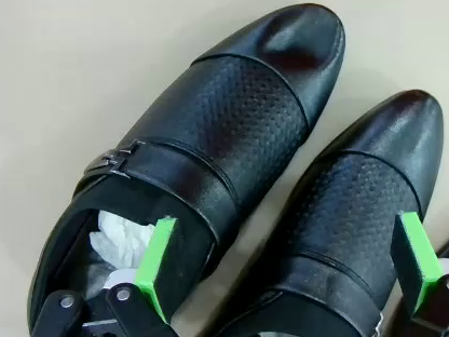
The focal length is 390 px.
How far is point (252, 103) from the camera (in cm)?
21.2
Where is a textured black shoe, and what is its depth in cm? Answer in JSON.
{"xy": [207, 150], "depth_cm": 18.9}
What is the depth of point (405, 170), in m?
0.228
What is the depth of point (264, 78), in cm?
22.1
